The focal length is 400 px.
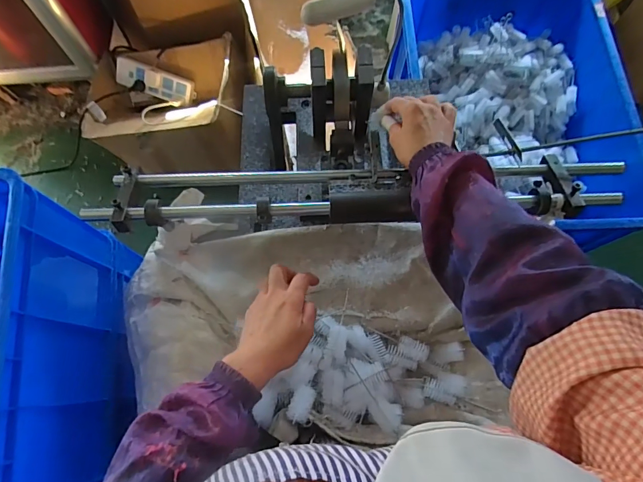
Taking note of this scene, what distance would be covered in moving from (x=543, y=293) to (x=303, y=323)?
0.23 m

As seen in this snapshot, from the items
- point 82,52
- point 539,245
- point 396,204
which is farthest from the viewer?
point 82,52

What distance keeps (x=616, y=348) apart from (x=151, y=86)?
1281 mm

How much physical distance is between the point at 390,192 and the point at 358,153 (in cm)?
13.0

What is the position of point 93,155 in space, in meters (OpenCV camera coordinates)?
(-0.796, -0.296, 1.380)

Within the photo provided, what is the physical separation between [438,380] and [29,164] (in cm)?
150.8

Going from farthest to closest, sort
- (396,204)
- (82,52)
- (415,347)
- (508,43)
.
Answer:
(82,52) > (508,43) > (415,347) > (396,204)

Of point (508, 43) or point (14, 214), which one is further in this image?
point (508, 43)

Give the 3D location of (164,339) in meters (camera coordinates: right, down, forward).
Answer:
(-0.213, 0.134, 0.536)

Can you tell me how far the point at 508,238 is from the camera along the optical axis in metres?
0.35

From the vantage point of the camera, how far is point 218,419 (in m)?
0.36

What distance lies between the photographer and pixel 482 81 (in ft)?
2.85

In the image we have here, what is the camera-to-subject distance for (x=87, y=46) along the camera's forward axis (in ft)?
3.86

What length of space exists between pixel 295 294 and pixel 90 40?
1182mm

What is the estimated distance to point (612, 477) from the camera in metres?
0.21

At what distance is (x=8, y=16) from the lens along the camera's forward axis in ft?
3.61

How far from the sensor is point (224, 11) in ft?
3.81

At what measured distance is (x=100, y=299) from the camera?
2.289 ft

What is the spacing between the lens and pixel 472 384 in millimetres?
520

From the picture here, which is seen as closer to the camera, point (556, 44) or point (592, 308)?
point (592, 308)

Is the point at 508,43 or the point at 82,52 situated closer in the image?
the point at 508,43

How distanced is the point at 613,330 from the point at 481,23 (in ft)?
2.69

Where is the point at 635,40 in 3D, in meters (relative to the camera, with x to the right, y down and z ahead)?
(0.960, -0.612, 1.237)
